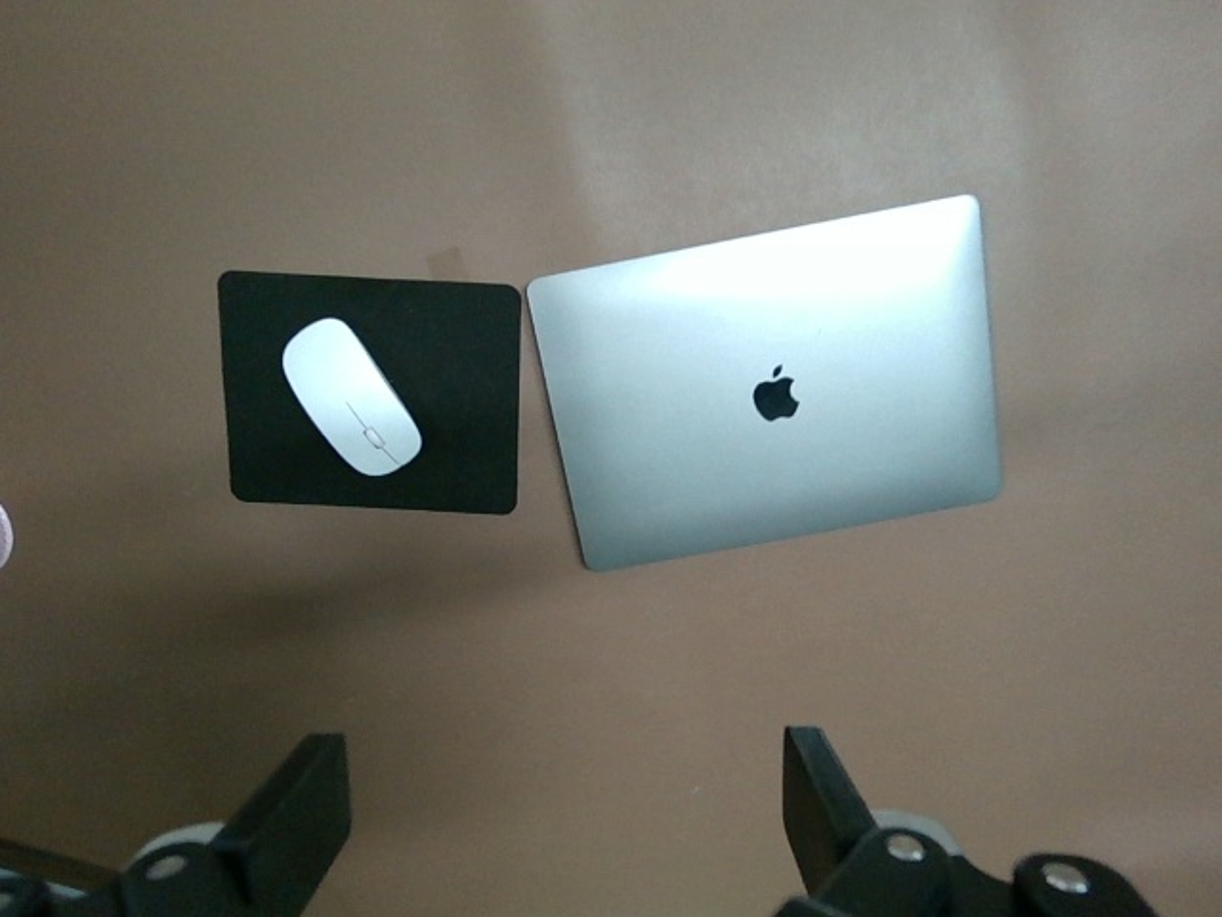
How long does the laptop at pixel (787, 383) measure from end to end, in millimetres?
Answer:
301 millimetres
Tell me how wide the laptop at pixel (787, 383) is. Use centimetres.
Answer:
21.0 centimetres
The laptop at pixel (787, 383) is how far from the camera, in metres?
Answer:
0.507 metres
